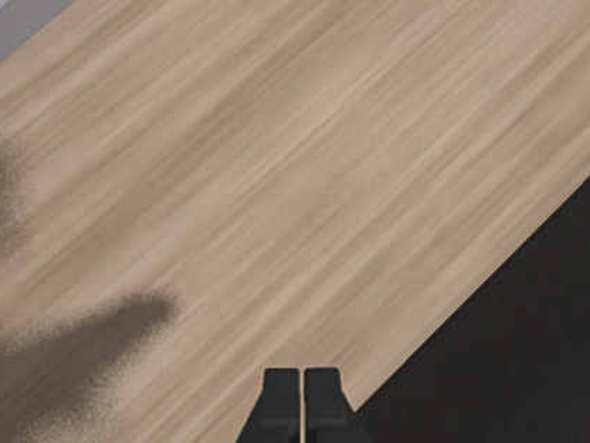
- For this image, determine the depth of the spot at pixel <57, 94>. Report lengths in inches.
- 8.8 inches
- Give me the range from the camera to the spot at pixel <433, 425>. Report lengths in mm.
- 318 millimeters
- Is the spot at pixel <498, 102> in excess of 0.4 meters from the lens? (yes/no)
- No
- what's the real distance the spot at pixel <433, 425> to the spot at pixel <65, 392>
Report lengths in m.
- 0.199 meters
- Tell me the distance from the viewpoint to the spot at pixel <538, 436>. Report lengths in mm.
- 231 millimeters
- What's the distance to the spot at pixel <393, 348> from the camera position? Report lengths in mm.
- 219 millimeters
